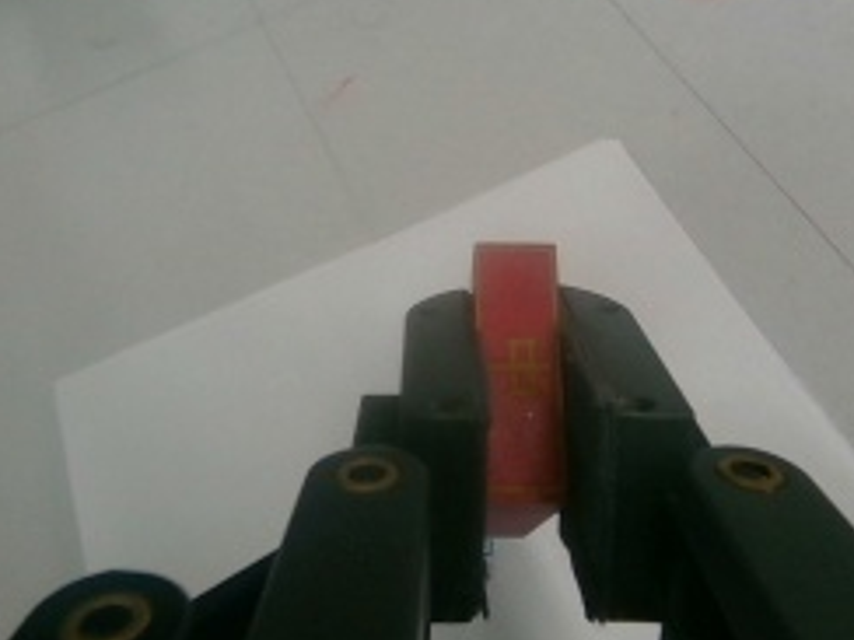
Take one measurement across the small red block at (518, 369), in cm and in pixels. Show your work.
True size ≈ 4.0 cm
Endpoints: (513, 241), (526, 535)
Size in pixels = √((526 − 513)² + (535 − 241)²) = 294 px
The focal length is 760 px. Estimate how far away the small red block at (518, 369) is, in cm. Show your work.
Depth = focal length × true size / size in pixels = 760 × 4.0 / 294 = 10.3 cm
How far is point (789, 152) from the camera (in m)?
0.184
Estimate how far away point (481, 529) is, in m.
0.079
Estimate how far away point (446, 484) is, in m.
0.078
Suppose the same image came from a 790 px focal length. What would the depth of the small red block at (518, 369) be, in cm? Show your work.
Depth = focal length × true size / size in pixels = 790 × 4.0 / 294 = 10.7 cm
